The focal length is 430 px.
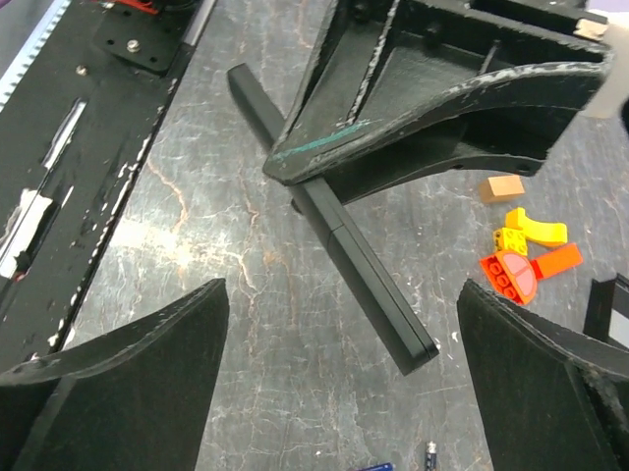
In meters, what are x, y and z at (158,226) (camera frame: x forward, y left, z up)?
(0.393, 0.139, 0.008)

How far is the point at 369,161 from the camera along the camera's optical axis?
0.199m

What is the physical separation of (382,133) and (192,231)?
11.15 inches

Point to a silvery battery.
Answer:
(431, 453)

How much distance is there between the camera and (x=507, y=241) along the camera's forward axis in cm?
48.1

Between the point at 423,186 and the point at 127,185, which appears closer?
the point at 127,185

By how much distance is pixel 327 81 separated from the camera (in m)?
0.165

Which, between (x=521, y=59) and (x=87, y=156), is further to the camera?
(x=87, y=156)

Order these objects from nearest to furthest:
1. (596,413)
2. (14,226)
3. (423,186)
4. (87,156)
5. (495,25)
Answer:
(596,413) < (495,25) < (14,226) < (87,156) < (423,186)

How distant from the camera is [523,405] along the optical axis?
0.297 ft

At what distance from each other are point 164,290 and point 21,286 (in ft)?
0.341

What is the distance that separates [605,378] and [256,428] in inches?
13.68

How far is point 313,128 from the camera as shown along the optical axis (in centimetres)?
16.3

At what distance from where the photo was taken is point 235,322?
386mm

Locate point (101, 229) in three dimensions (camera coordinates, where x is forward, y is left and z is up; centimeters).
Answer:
(37.8, 18.2, 0.5)

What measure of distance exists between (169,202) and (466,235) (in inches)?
12.86

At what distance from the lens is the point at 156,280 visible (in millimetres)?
379

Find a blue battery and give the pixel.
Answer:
(376, 470)

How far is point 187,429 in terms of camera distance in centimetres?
11.3
